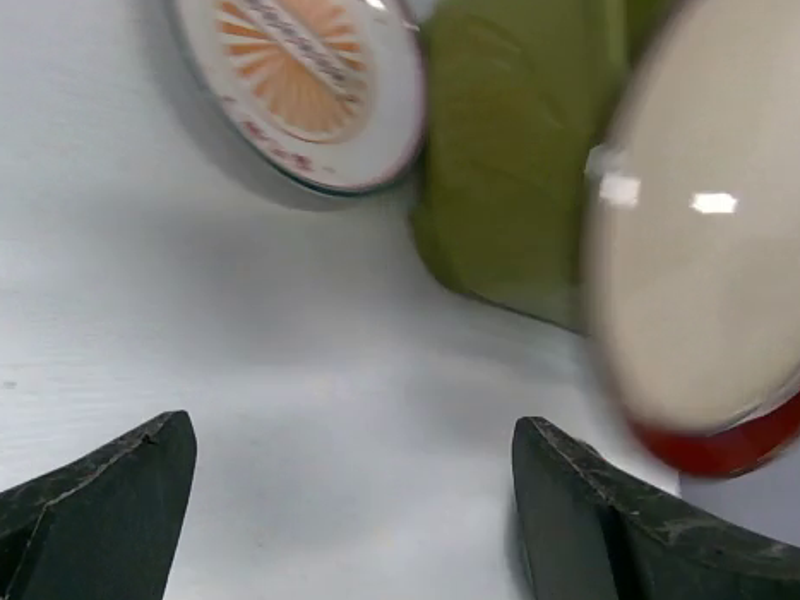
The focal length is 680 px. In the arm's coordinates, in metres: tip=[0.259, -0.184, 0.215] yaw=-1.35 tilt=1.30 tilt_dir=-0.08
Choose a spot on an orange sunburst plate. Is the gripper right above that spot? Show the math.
Orange sunburst plate: at (297, 59)
Where the gripper would land: (20, 483)
Gap right in the picture: about 0.111 m
Gap up in the picture: about 0.260 m
Picture right, in the arm's axes = (cos(yaw), sin(yaw)) = (cos(-1.35), sin(-1.35)) = (0.219, -0.976)
Picture up, in the arm's axes = (-sin(yaw), cos(yaw)) = (0.976, 0.219)
Move = gap right * picture right + gap up * picture up = 0.111 * (0.219, -0.976) + 0.260 * (0.976, 0.219) = (0.278, -0.051) m
Goal = tip + move = (0.259, -0.184) + (0.278, -0.051) = (0.537, -0.235) m
Distance to move = sqrt(0.278^2 + (-0.051)^2) = 0.283 m
Lined up (within 0.02 m)? 0.283 >= 0.02, so no
